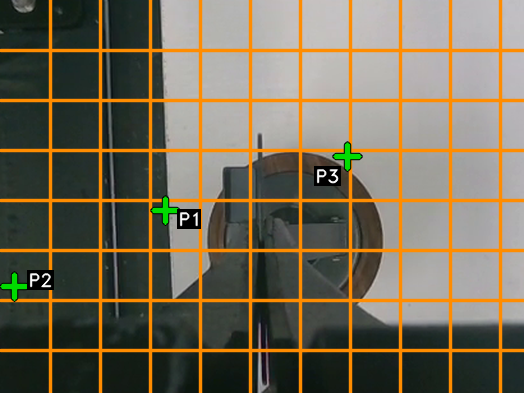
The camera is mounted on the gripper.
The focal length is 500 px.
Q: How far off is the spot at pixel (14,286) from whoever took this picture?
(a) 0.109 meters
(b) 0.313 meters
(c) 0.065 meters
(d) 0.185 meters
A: (b)
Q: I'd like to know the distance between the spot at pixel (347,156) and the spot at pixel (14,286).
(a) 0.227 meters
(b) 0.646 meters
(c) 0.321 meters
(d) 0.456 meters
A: (a)
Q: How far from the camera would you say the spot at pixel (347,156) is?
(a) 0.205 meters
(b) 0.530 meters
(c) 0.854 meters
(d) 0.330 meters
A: (d)
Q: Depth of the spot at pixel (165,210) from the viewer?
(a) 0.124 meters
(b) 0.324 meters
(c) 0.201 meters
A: (b)
